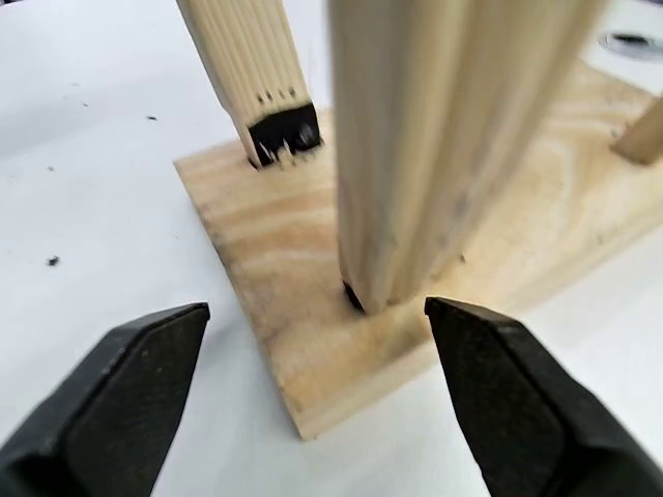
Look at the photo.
* **measured depth of the spot at (x=236, y=366):** 11.9 centimeters
* **closer to viewer the spot at (x=575, y=173) vs the spot at (x=381, y=284):** the spot at (x=381, y=284)
* **the spot at (x=189, y=313) or the seat board at (x=280, y=239) farther away:** the seat board at (x=280, y=239)
* **the spot at (x=381, y=284) / the seat board at (x=280, y=239) distance:** 5.1 centimeters
